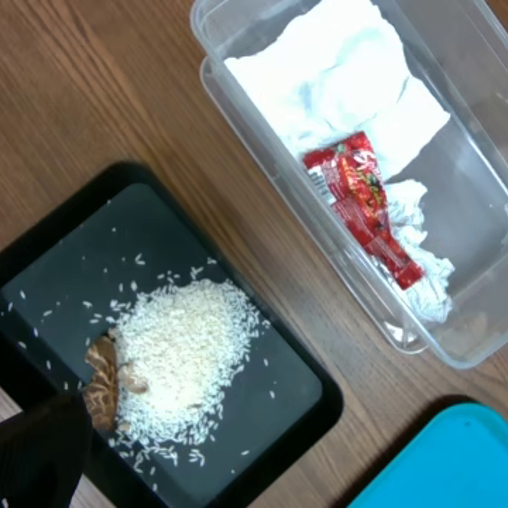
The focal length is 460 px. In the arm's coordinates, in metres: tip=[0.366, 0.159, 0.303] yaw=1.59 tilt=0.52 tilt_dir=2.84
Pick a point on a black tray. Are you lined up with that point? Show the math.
Black tray: pixel (69, 263)
Going straight down, the gripper lands at: (245, 308)
Offset right in the picture ≈ -0.144 m
Offset up in the picture ≈ 0.037 m
Picture right, in the arm's axes = (cos(yaw), sin(yaw)) = (cos(1.59), sin(1.59)) = (-0.019, 1.000)
Picture up, in the arm's axes = (-sin(yaw), cos(yaw)) = (-1.000, -0.019)
Move = offset right × picture right + offset up × picture up = -0.144 × (-0.019, 1.000) + 0.037 × (-1.000, -0.019) = (-0.034, -0.145) m
New position = tip + move = (0.366, 0.159) + (-0.034, -0.145) = (0.332, 0.014) m
Distance to move = √((-0.034)² + (-0.145)²) = 0.149 m
Lined up (within 0.02 m)? 0.149 ≥ 0.02, so no
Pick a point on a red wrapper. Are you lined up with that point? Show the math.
Red wrapper: pixel (342, 167)
Going straight down, the gripper lands at: (245, 308)
Offset right in the picture ≈ 0.075 m
Offset up in the picture ≈ 0.119 m
Picture right, in the arm's axes = (cos(yaw), sin(yaw)) = (cos(1.59), sin(1.59)) = (-0.019, 1.000)
Picture up, in the arm's axes = (-sin(yaw), cos(yaw)) = (-1.000, -0.019)
Move = offset right × picture right + offset up × picture up = 0.075 × (-0.019, 1.000) + 0.119 × (-1.000, -0.019) = (-0.120, 0.073) m
New position = tip + move = (0.366, 0.159) + (-0.120, 0.073) = (0.246, 0.232) m
Distance to move = √((-0.120)² + 0.073²) = 0.140 m
Lined up (within 0.02 m)? 0.140 ≥ 0.02, so no
